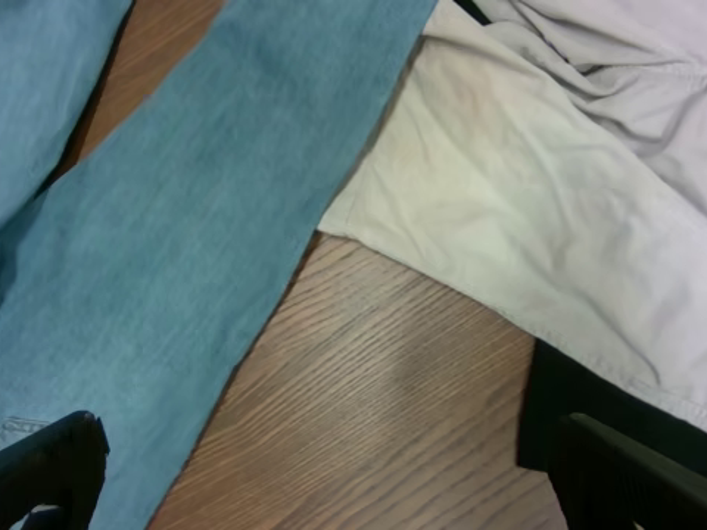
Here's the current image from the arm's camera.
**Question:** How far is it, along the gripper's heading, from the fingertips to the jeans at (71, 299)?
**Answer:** 0.28 m

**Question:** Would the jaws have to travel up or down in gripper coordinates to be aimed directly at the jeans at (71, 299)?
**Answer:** down

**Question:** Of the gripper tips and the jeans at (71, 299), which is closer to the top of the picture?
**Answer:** the jeans at (71, 299)

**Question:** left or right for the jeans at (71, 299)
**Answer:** left

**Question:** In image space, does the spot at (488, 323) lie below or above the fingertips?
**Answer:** above

